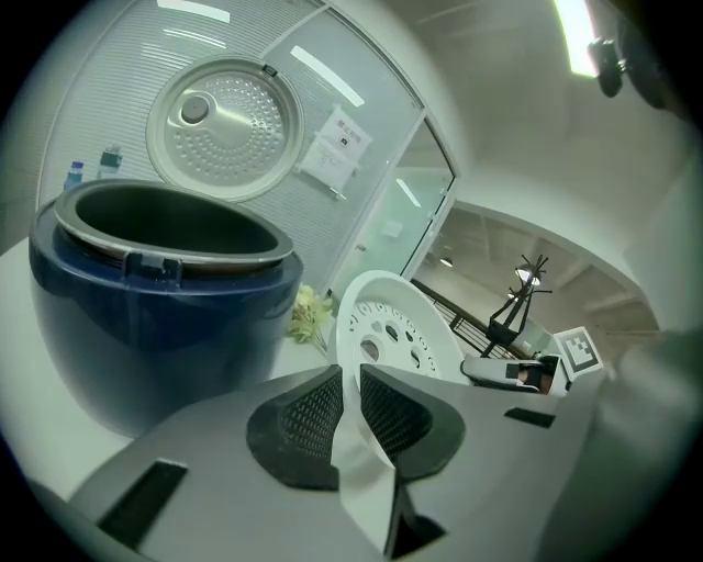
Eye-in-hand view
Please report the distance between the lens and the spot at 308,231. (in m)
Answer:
It's roughly 1.059 m from the lens.
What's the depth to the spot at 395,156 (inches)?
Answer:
Depth: 42.2 in.
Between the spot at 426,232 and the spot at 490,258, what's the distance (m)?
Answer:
I'd say 3.617 m.
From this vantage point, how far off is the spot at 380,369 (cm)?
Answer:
I'd estimate 9.8 cm.
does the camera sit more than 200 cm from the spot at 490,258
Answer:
yes
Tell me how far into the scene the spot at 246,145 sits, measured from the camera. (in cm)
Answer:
20.9 cm, roughly.
